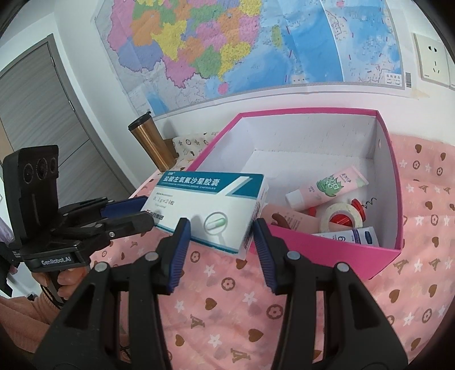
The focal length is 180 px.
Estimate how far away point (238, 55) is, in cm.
29.8
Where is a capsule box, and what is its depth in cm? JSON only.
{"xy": [210, 211], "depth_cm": 12.8}
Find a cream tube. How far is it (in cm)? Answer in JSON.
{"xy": [327, 186], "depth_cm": 22.8}
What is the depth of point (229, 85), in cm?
36.7
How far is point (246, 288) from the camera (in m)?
0.198
